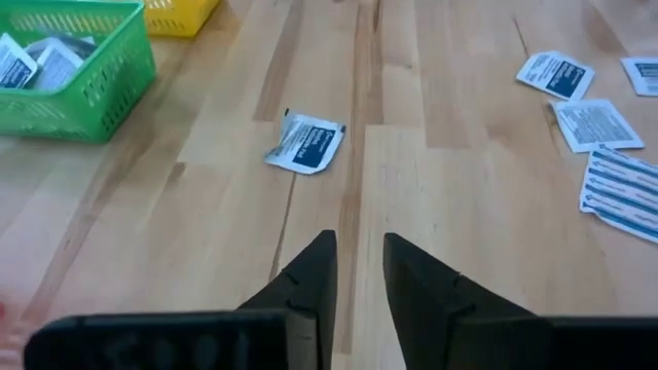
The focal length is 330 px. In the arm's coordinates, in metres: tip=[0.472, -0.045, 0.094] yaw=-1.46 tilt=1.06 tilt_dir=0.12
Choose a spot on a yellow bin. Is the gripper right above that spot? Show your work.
Yellow bin: at (177, 16)
Spot straight below the gripper: (355, 323)
Gap right in the picture ≈ -0.154 m
Gap up in the picture ≈ 0.262 m
Picture right, in the arm's axes = (cos(yaw), sin(yaw)) = (cos(-1.46), sin(-1.46)) = (0.111, -0.994)
Picture up, in the arm's axes = (-sin(yaw), cos(yaw)) = (0.994, 0.111)
Move = gap right × picture right + gap up × picture up = -0.154 × (0.111, -0.994) + 0.262 × (0.994, 0.111) = (0.243, 0.182) m
Target = tip + move = (0.472, -0.045) + (0.243, 0.182) = (0.715, 0.137) m
Distance to move = √(0.243² + 0.182²) = 0.304 m
Lined up (within 0.02 m)? 0.304 ≥ 0.02, so no
